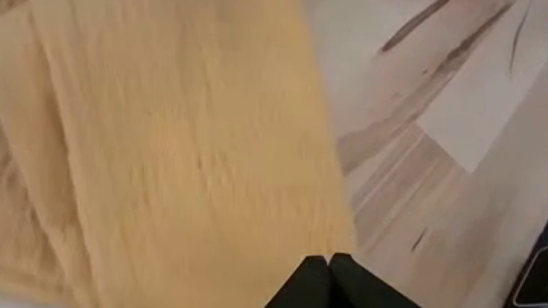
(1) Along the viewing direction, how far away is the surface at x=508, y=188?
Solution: 28.1 cm
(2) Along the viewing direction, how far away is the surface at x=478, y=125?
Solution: 29.5 cm
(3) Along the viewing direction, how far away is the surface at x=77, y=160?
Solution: 19.1 cm
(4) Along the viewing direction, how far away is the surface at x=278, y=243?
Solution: 21.4 cm
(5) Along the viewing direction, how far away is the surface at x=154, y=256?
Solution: 18.9 cm
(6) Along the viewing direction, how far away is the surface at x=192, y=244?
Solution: 19.7 cm
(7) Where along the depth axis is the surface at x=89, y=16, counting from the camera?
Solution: 21.7 cm
